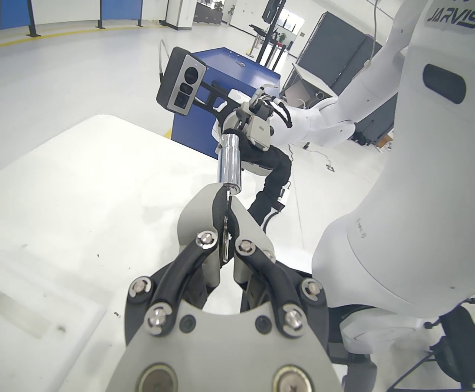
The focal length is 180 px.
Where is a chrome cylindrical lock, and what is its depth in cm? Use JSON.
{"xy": [229, 165], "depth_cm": 14.2}
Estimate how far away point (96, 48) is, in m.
2.33
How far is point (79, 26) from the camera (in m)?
2.62
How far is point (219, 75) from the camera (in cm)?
65.5
